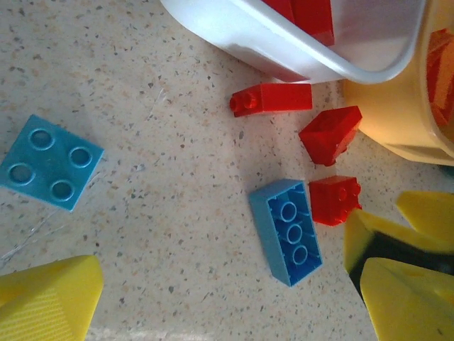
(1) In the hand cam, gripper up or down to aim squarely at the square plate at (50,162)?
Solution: up
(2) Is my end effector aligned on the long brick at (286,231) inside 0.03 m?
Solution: no
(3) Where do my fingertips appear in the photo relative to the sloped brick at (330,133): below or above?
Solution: below
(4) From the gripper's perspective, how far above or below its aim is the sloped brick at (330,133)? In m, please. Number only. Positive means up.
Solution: +0.011
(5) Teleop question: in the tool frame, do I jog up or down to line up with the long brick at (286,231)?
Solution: down
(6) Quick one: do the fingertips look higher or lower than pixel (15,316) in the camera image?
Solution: higher
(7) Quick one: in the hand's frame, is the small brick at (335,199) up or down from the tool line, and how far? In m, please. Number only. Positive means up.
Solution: -0.036
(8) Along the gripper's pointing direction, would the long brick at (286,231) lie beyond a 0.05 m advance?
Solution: yes
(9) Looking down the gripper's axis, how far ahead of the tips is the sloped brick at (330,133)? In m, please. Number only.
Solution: 0.107
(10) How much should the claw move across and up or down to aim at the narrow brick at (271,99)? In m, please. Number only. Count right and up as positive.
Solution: [+0.022, +0.038]
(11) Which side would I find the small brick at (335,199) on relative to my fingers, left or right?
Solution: right
